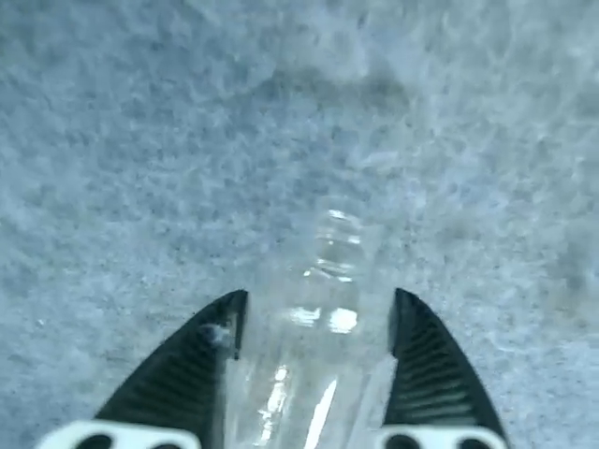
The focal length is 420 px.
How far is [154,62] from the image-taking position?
0.347 ft

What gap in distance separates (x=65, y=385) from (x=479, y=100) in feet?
0.558

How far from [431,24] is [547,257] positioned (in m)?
0.074

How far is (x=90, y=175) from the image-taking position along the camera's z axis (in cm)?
12.0

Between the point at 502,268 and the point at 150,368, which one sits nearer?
the point at 150,368

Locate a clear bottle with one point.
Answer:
[318,366]

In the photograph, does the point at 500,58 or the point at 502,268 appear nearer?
the point at 500,58

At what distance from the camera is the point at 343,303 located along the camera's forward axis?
129mm

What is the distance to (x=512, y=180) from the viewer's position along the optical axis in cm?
11.4

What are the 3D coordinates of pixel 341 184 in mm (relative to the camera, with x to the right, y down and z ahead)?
(9, -11, 117)

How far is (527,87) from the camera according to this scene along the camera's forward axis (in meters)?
0.104

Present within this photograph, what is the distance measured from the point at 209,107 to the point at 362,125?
40 millimetres

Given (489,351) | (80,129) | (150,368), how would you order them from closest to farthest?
(150,368) → (80,129) → (489,351)

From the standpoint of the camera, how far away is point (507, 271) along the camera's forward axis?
0.416ft

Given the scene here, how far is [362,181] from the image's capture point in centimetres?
11.7

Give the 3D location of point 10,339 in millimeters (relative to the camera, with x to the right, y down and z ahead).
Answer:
(-106, 40, 149)

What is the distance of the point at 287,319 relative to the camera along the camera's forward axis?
0.435ft

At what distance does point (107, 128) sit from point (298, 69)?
2.12 inches
